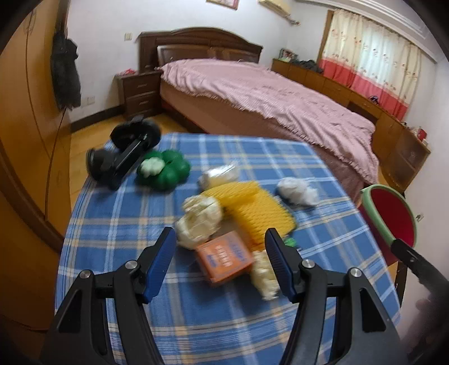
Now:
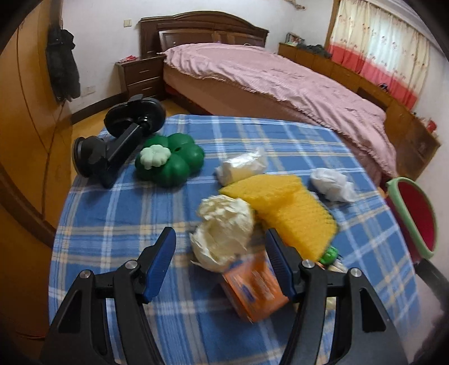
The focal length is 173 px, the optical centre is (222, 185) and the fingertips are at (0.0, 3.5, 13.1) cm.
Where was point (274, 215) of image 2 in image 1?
[237, 210]
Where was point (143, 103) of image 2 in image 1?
[143, 124]
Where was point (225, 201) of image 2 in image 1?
[201, 199]
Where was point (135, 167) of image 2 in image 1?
[136, 174]
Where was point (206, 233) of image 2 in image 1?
[187, 221]
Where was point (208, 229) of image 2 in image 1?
[188, 219]
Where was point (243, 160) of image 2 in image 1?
[219, 171]
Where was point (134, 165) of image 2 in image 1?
[136, 173]
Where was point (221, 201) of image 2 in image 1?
[198, 198]
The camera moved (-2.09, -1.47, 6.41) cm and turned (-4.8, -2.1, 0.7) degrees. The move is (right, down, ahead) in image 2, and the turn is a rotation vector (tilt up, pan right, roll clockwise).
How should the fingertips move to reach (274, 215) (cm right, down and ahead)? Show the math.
Same point in image 1: (237, 210)
Lens distortion: small
With the camera's turn undone = (237, 210) rotated by (4.8, 2.1, -0.7) degrees = (243, 195)
Shift in x = 243 - 274 = -31 px
Pixels from centre = 243 - 222 = 21 px
Depth = (focal length * move right - pixels from centre * move ahead) / shift = (173 * (-2.09) - 21 * 6.41) / (-31) = (-361.57 - 134.61) / (-31) = -496.18 / (-31) = 16.0 cm
Right of the camera: about 5.1 cm
Down from the camera: about 2.9 cm
Offset = (right, down, depth) - fingertips = (5.1, 2.9, 16.0) - (0.0, 3.5, 13.1) = (5.1, -0.6, 2.9) cm
Between the fingers? no
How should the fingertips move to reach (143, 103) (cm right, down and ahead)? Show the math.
Same point in image 1: (143, 124)
Lens distortion: too large to triangulate
Estimated depth: about 22.9 cm
Right of the camera: about -12.5 cm
Down from the camera: about -13.0 cm
Offset = (right, down, depth) - fingertips = (-12.5, -13.0, 22.9) - (0.0, 3.5, 13.1) = (-12.5, -16.5, 9.8) cm
Between the fingers? no
